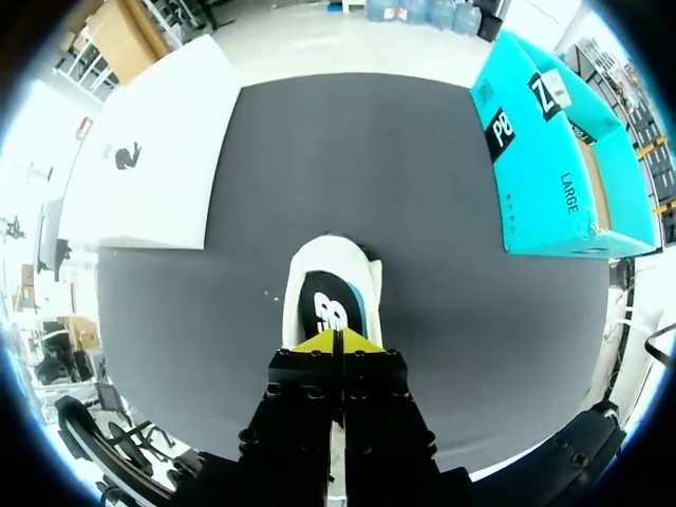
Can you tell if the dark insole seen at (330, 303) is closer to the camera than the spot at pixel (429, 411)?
yes
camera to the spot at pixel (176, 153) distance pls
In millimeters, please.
Around 191 millimeters.
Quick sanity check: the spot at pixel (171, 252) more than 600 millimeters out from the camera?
no
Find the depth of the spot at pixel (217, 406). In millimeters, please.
That's 240 millimeters.
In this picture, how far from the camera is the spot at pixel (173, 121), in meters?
About 0.170 meters.
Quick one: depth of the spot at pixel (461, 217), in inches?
Around 9.7 inches.
